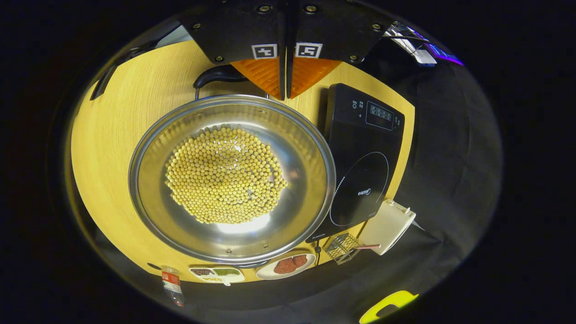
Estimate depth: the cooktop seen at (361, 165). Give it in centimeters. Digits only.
24.5
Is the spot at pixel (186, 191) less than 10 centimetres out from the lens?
No
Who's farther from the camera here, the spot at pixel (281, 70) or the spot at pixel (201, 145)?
spot at pixel (201, 145)
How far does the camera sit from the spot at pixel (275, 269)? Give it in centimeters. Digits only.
35.4
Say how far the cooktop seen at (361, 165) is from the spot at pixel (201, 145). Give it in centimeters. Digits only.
25.8
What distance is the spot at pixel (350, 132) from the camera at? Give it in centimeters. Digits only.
20.7
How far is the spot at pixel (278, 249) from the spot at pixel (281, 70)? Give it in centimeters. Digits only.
26.2
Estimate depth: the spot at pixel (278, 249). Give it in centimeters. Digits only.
20.0
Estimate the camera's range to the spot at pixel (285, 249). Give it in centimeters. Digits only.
20.1
